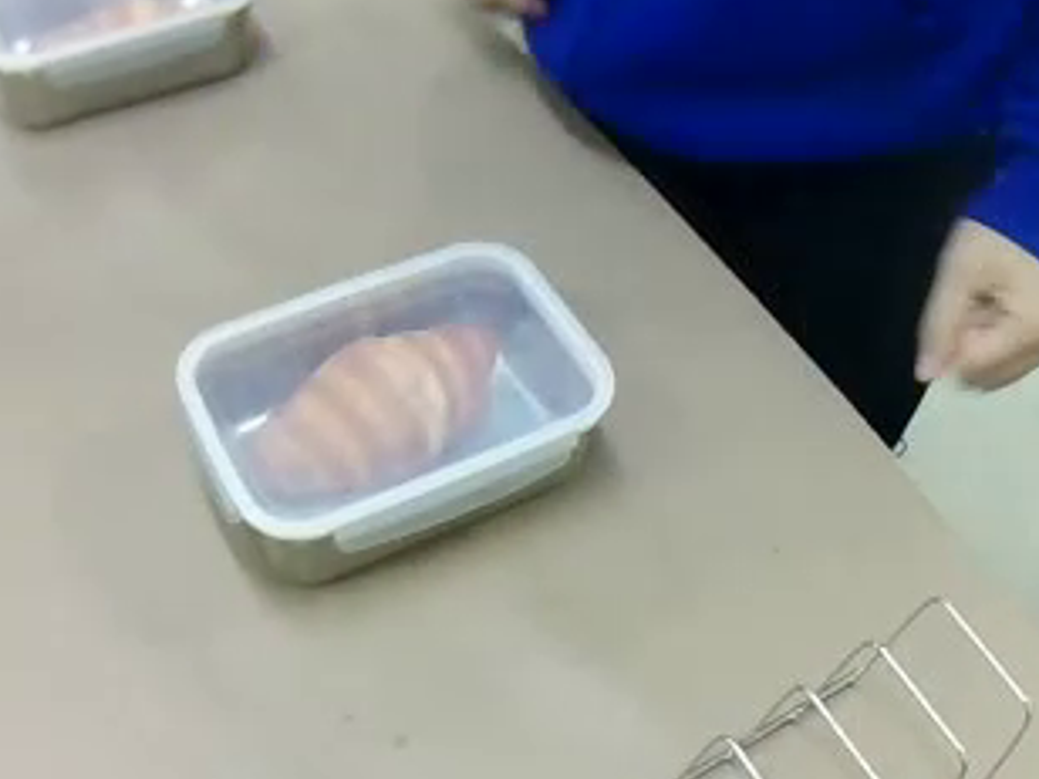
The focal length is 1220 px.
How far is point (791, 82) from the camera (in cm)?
68.9
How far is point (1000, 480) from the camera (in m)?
1.74
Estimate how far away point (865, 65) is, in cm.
66.6
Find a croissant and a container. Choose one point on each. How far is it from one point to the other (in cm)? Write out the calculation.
Croissant: pixel (382, 413), depth ≈ 58.9 cm
Container: pixel (554, 382), depth ≈ 62.3 cm
Offset in the image plane ≈ 8.7 cm
Depth offset = 62.3 - 58.9 = 3.4 cm
Total distance = √(offset in the image plane² + depth offset²) = √(8.7² + 3.4²) = 9.3 cm
